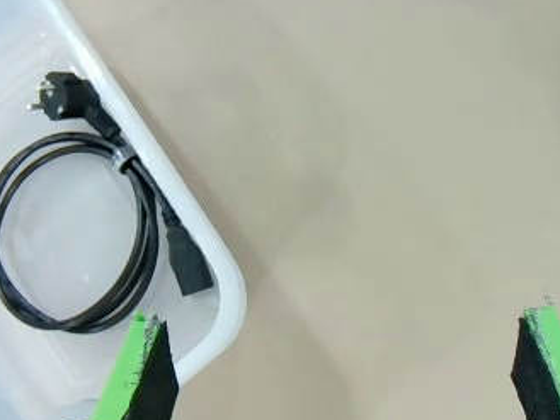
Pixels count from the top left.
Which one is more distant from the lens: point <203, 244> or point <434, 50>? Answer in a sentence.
Of point <203, 244> and point <434, 50>, the more remote from the camera is point <434, 50>.

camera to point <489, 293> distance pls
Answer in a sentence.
The z-distance from the camera to point <489, 293> is 41.2 cm.

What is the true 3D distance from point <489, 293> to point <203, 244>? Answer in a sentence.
The real-world distance between point <489, 293> and point <203, 244> is approximately 20.6 cm.

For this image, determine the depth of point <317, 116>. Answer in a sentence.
Point <317, 116> is at a depth of 45.3 cm.

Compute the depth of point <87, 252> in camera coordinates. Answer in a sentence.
The depth of point <87, 252> is 45.7 cm.

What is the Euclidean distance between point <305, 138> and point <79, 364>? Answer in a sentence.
The 3D distance between point <305, 138> and point <79, 364> comes to 24.2 cm.

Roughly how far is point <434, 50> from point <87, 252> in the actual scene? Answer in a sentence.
The distance separating point <434, 50> and point <87, 252> is roughly 30.7 cm.

